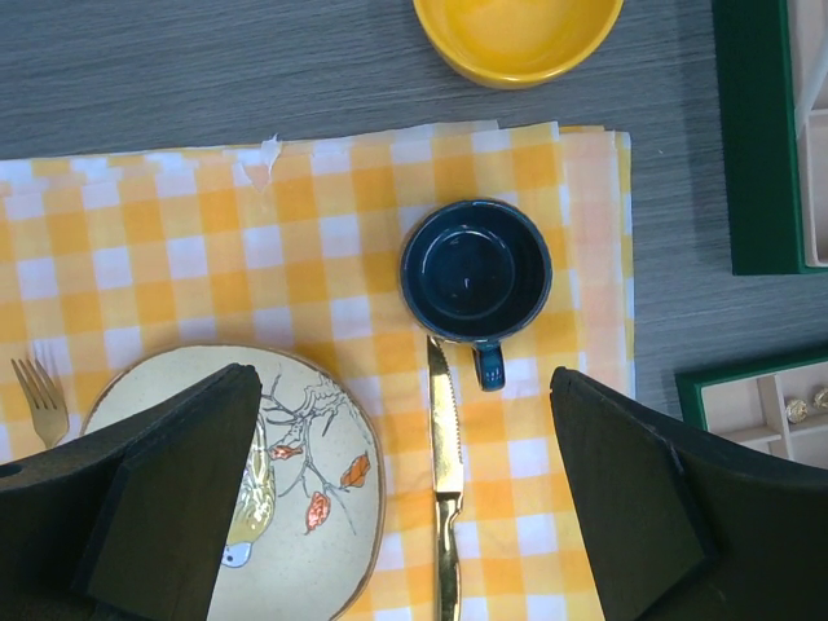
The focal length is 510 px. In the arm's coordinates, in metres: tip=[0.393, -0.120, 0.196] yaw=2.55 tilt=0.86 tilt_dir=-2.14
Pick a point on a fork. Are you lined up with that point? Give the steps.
Fork: at (49, 417)
Spot straight below the gripper: (415, 338)
Gap right in the picture: about -0.243 m
Gap up in the picture: about -0.052 m
Picture right, in the arm's axes = (cos(yaw), sin(yaw)) = (cos(2.55), sin(2.55)) = (-0.830, 0.558)
Picture up, in the arm's axes = (-sin(yaw), cos(yaw)) = (-0.558, -0.830)
Move = gap right * picture right + gap up * picture up = -0.243 * (-0.830, 0.558) + (-0.052) * (-0.558, -0.830) = (0.231, -0.092) m
New position = tip + move = (0.393, -0.120) + (0.231, -0.092) = (0.624, -0.212) m
Distance to move = sqrt(0.231^2 + (-0.092)^2) = 0.249 m
Lined up (within 0.02 m)? 0.249 >= 0.02, so no
